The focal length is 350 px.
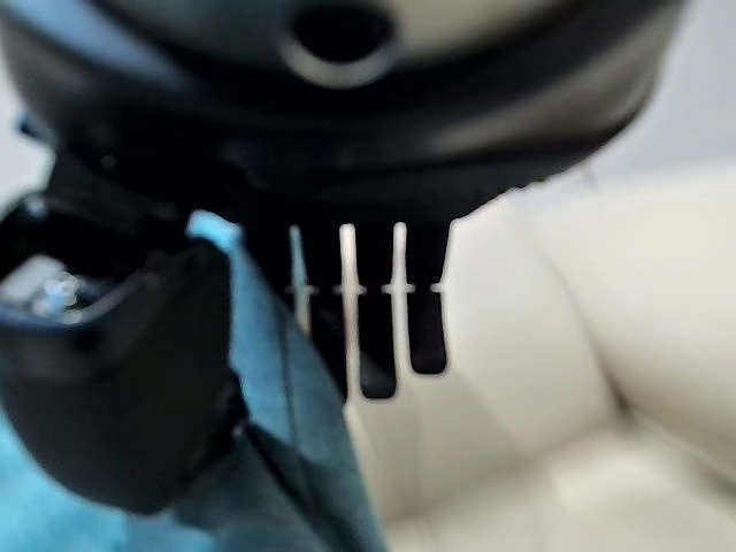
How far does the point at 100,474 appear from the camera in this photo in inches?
2.69

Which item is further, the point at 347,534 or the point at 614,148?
the point at 614,148

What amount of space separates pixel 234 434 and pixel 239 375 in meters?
0.01

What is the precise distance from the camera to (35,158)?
1.819ft

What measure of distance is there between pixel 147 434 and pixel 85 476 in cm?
1.7

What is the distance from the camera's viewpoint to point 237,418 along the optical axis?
0.282 ft

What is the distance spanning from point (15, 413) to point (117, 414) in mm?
18

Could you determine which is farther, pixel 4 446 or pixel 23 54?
pixel 4 446

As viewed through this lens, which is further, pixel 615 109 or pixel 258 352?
pixel 258 352

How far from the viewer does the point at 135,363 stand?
0.06 m

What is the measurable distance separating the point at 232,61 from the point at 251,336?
6.1 centimetres

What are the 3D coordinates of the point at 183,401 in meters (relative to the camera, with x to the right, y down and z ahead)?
(-0.038, 0.023, 0.071)

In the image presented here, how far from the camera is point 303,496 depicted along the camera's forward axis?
88 mm

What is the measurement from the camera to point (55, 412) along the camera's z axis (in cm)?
6.1

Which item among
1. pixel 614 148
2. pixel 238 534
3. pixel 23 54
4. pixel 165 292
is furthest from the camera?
pixel 614 148

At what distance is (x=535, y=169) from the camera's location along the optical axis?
6.0cm

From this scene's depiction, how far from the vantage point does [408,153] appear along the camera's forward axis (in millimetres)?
54

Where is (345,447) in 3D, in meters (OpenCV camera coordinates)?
(-0.006, 0.043, 0.093)

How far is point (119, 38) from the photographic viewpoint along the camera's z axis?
0.127 feet

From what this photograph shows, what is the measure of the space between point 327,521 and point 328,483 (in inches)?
0.43

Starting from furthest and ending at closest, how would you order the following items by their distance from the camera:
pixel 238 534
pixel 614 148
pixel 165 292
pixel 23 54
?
pixel 614 148
pixel 238 534
pixel 165 292
pixel 23 54

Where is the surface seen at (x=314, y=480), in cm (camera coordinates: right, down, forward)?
(-1.3, 4.9, 8.8)

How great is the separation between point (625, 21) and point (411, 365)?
96 millimetres
